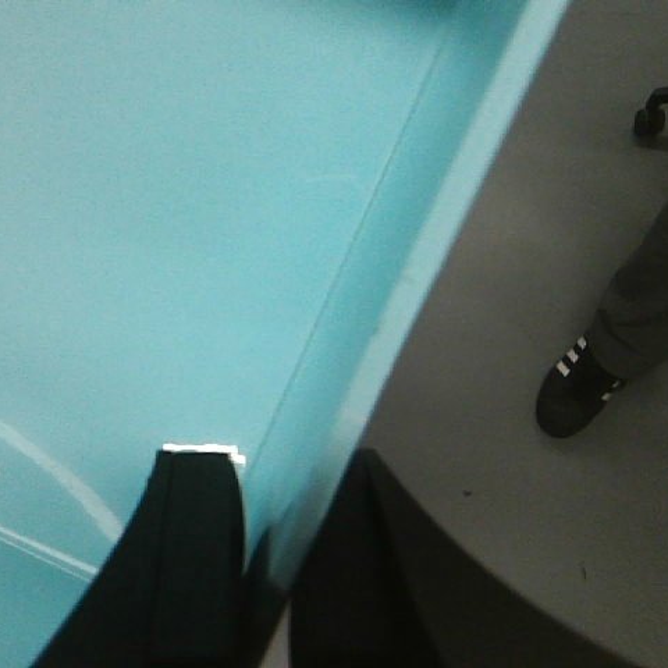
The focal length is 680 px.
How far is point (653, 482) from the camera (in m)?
1.19
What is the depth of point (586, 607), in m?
1.15
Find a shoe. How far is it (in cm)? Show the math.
Position in the image: (575, 393)
Opposite edges: (551, 370), (597, 412)
Span in pixels = √((597 − 551)² + (412 − 370)²) = 62 px
Actual span ≈ 10.2 cm
Depth = focal length × actual span ÷ span in pixels = 680 × 10.2 ÷ 62 = 111.9 cm
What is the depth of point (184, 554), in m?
0.09
